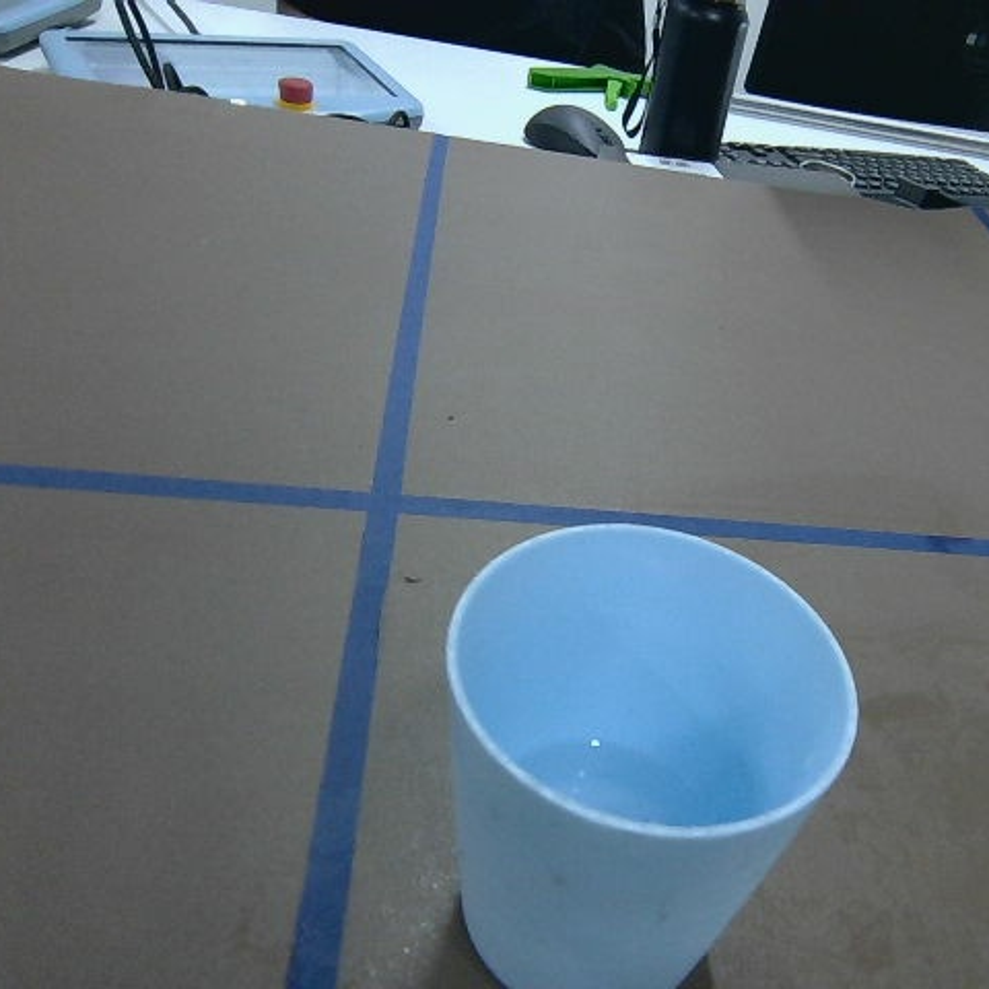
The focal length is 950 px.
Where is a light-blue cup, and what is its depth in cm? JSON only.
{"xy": [654, 695], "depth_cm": 23.3}
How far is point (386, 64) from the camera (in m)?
1.09
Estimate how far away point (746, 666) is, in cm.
21.3
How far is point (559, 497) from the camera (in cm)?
35.2
